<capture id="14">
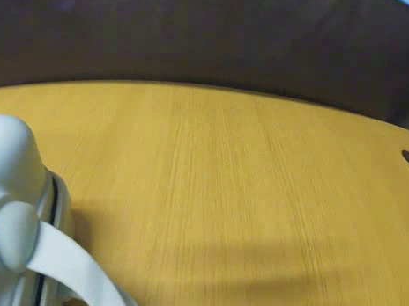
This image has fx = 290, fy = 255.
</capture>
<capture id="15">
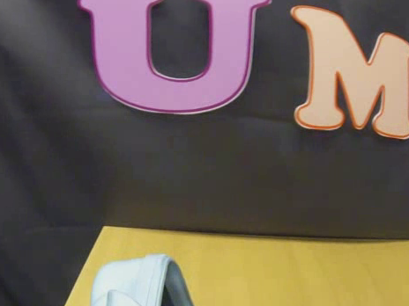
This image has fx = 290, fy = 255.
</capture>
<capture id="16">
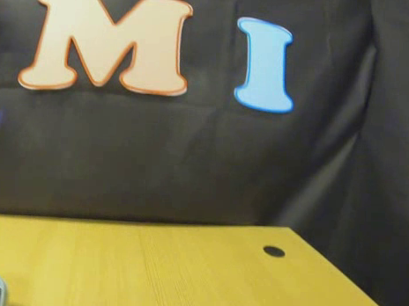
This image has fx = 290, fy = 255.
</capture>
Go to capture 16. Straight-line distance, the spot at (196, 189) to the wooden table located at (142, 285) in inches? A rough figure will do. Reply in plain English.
Roughly 13 inches.
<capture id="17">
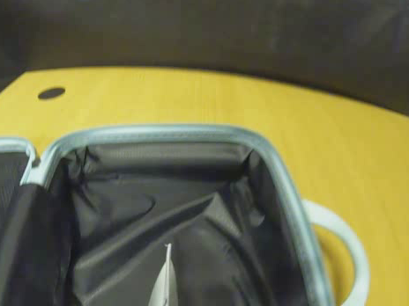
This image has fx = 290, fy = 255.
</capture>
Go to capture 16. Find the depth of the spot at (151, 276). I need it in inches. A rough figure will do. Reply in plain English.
Depth: 16 inches.
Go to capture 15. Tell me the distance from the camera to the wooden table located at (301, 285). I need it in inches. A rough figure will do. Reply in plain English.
I'd estimate 20 inches.
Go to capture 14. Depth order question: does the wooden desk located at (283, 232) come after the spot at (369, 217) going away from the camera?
No
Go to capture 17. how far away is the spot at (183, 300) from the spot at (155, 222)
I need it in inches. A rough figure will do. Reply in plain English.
Approximately 4 inches.
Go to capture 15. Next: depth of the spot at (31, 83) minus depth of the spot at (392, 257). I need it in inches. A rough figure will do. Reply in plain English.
Looks like -5 inches.
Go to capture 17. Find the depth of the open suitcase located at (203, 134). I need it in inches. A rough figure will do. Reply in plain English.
11 inches.
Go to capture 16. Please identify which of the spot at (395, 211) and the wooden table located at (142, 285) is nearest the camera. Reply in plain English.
The wooden table located at (142, 285), by the look of it.
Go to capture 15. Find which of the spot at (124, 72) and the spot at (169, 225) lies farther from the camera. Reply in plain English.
The spot at (169, 225) is farther.
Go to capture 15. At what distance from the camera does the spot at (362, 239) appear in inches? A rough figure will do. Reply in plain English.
The spot at (362, 239) sits about 27 inches away.
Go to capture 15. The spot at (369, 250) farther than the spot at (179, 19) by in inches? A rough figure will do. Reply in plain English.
It's 7 inches farther away.
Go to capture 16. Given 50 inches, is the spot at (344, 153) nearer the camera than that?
Yes
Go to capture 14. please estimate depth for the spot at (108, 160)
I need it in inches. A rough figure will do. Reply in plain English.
11 inches from the camera.
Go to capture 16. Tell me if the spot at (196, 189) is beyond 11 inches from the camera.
Yes
